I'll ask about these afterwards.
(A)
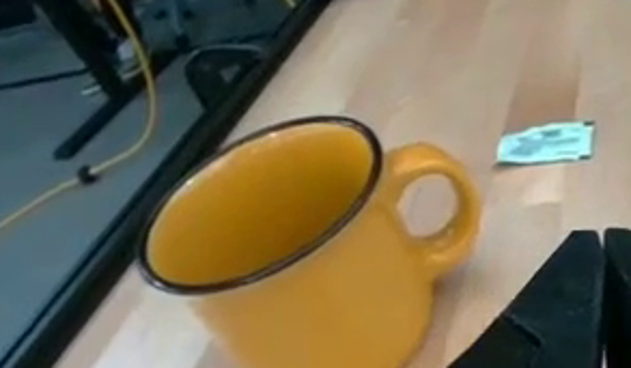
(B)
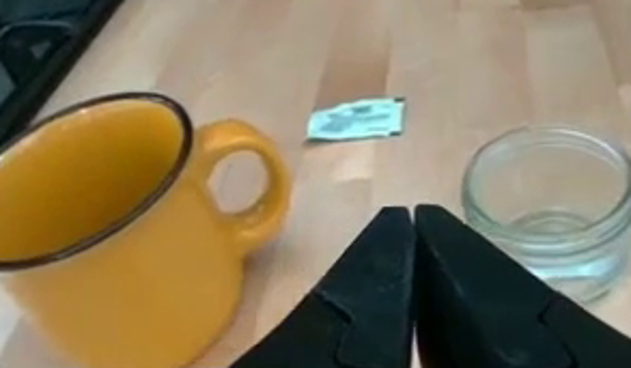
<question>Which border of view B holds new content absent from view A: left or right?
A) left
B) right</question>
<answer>B</answer>
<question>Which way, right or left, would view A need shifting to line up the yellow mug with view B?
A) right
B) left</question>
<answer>B</answer>
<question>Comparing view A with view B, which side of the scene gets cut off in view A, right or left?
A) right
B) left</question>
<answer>A</answer>
